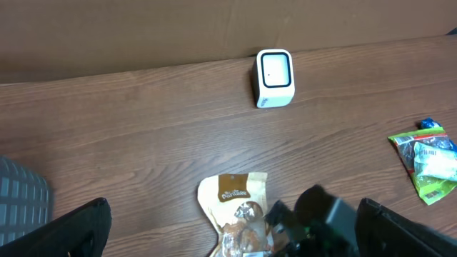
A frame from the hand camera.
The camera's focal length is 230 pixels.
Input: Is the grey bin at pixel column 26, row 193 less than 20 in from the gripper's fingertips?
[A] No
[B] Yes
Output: B
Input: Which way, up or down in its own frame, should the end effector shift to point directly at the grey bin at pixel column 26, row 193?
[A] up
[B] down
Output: B
